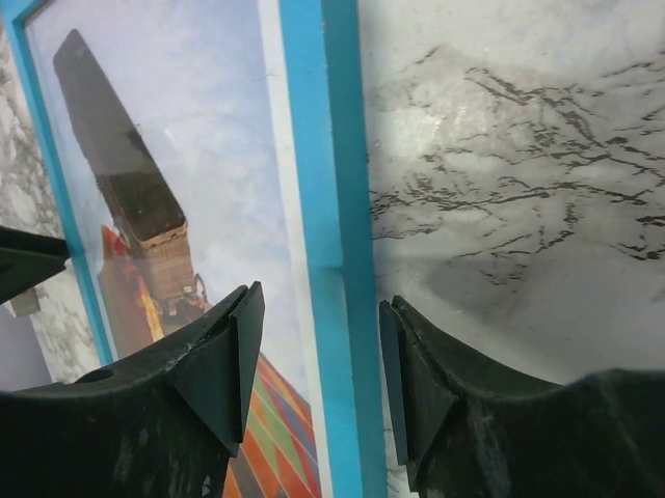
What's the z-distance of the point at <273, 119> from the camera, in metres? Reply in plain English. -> The point at <273, 119> is at a depth of 0.171 m.
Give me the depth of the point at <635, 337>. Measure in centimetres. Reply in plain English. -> The camera is separated from the point at <635, 337> by 11.5 cm.
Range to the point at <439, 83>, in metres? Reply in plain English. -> The depth of the point at <439, 83> is 0.132 m.
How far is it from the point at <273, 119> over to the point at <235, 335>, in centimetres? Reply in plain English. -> The real-world distance between the point at <273, 119> and the point at <235, 335> is approximately 9.4 cm.
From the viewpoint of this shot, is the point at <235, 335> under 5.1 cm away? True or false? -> false
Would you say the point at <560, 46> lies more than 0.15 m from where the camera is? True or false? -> false
